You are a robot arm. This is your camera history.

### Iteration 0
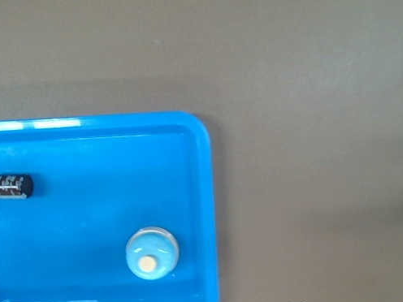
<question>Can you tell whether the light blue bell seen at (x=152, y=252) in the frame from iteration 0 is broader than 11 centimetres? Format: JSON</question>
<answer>{"estimate": false}</answer>

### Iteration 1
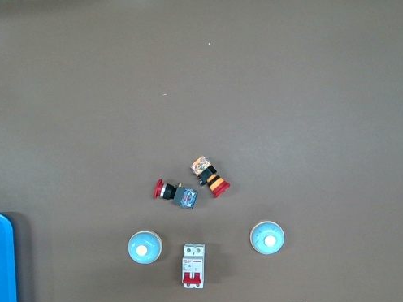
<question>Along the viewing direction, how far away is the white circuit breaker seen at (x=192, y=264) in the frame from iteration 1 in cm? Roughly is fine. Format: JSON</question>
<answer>{"estimate_cm": 55}</answer>
